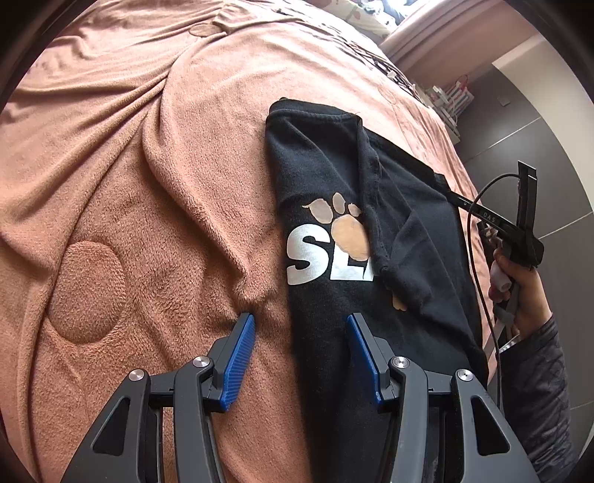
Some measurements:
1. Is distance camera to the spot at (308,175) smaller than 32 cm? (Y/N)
Y.
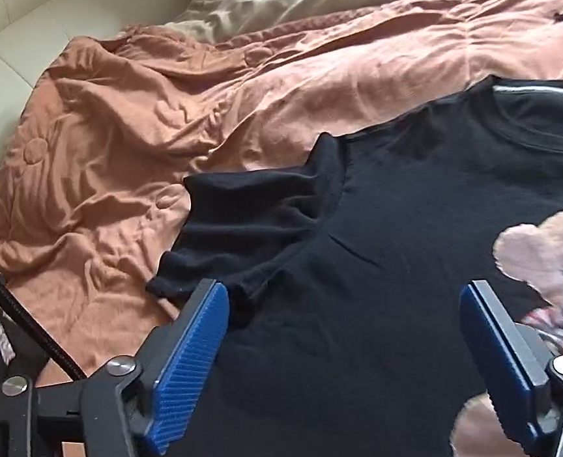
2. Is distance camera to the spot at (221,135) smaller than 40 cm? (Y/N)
N.
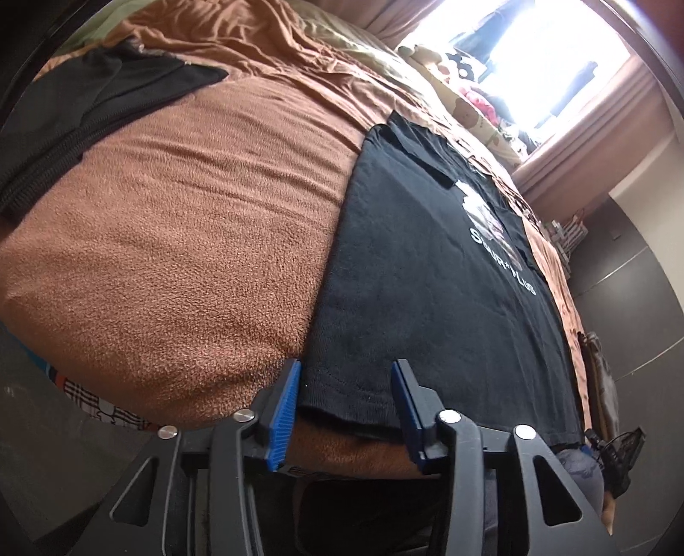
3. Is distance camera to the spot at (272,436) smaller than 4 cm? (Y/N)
N.
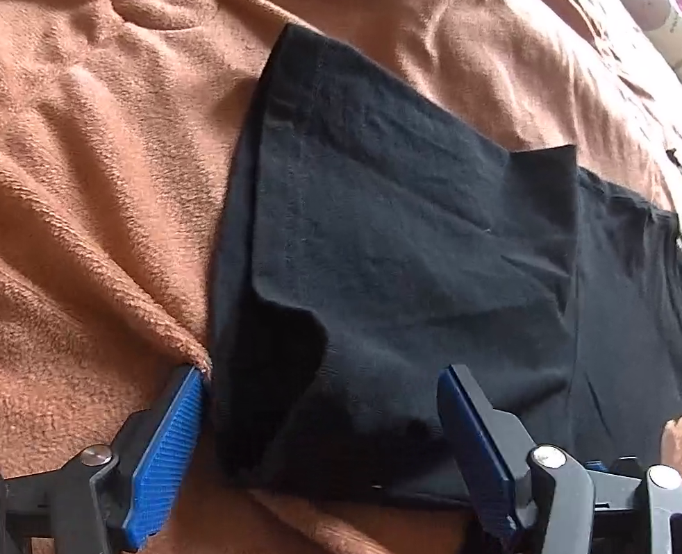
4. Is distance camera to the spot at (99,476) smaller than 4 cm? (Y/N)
N.
